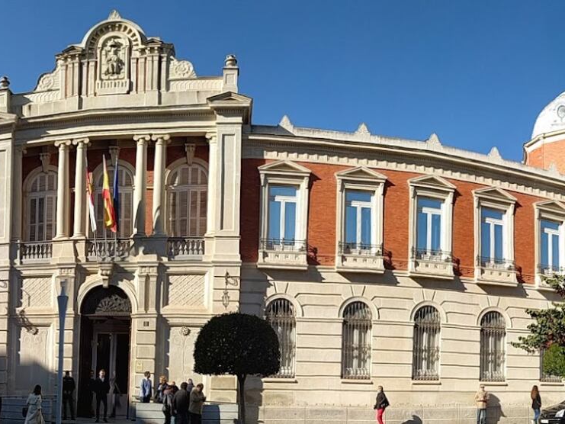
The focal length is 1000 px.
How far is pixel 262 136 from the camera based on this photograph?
33025 millimetres

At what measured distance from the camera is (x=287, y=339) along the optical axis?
3276cm

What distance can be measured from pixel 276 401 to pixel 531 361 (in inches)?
416

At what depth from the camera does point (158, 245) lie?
3261cm

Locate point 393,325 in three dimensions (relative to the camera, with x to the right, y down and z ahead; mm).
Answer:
(3726, 3818, 33832)

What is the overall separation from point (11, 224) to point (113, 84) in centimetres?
592

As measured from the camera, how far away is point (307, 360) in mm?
32617

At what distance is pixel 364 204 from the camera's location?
34.2 metres

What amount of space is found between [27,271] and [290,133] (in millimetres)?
10013

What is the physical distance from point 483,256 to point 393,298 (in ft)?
14.1

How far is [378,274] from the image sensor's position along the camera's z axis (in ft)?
110

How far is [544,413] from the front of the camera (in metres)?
34.3

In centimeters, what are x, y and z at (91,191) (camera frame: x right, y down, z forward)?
(-633, -69, 3297)

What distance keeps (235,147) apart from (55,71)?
23.8 ft

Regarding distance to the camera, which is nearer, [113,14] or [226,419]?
[226,419]

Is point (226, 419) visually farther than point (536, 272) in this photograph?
No

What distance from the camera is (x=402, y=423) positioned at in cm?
3296

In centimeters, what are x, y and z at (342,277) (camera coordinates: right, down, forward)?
(200, 219, 3333)

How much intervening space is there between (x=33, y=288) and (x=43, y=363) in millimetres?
2529

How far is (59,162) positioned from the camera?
33.7 metres

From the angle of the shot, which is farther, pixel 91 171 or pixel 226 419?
pixel 91 171
